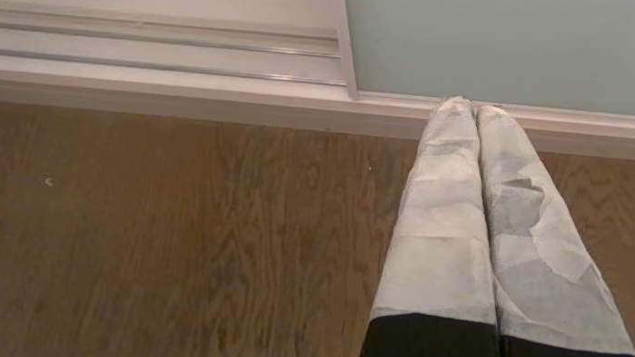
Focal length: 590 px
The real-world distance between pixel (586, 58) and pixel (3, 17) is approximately 76.7 cm.
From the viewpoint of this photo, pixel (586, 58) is 58.5 cm away.
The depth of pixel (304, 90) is 77.2 cm.
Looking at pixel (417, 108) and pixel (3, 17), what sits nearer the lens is pixel (417, 108).
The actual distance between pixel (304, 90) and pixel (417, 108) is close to 15.0 cm.
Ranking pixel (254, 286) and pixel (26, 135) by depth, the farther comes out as pixel (26, 135).
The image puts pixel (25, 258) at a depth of 80.6 cm.
